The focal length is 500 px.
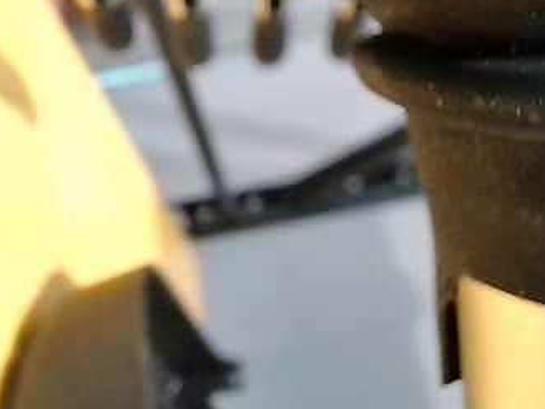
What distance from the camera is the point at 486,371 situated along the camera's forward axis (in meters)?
0.063

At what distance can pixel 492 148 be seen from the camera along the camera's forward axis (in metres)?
0.053

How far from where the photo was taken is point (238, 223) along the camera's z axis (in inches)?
21.68

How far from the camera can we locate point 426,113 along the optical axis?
56 millimetres

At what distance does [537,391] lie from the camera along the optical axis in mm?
59

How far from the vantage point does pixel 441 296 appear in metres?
0.067

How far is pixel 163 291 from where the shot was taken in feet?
0.633

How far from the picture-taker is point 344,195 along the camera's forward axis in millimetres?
572

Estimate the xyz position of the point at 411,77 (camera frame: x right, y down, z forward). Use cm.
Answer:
(1.5, -1.4, 5.6)

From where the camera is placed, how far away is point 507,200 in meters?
0.055
